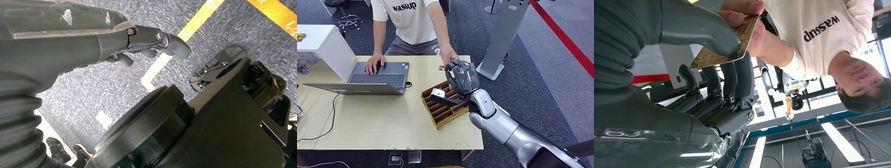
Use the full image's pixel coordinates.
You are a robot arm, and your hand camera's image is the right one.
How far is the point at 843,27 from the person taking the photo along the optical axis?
1.992 ft

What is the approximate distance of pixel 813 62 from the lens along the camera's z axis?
66.2 centimetres

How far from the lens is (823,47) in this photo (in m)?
0.63

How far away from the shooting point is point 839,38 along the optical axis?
617mm
